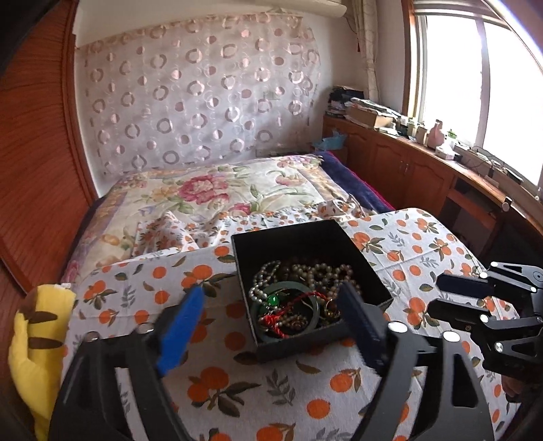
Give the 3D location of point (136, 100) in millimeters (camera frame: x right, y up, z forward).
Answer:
(-1199, 1162, 1300)

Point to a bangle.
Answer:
(285, 312)

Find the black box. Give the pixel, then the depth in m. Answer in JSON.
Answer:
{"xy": [343, 237], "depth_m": 0.232}

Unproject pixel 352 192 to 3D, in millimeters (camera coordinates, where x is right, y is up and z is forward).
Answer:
(414, 194, 999)

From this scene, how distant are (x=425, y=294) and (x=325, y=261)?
0.507 feet

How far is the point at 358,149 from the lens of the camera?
163.2 centimetres

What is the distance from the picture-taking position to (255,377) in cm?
15.7

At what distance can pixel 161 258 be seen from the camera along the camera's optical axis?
27.2cm

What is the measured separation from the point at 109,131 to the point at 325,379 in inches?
88.08

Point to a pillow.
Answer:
(37,339)

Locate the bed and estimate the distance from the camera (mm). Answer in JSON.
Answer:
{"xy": [339, 390], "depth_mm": 142}

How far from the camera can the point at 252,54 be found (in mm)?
1380

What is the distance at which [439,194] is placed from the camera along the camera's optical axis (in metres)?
0.983

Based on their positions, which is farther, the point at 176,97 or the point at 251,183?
the point at 176,97

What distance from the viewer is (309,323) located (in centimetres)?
18.2

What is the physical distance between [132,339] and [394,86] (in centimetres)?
226.8

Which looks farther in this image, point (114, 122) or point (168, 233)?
point (114, 122)

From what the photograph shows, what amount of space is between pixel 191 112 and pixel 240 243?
6.092 ft

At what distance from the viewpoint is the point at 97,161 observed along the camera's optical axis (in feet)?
4.736

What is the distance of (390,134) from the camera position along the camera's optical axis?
52.42 inches

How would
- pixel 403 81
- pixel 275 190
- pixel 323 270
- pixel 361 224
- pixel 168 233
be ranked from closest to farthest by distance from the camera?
pixel 323 270 < pixel 361 224 < pixel 168 233 < pixel 275 190 < pixel 403 81
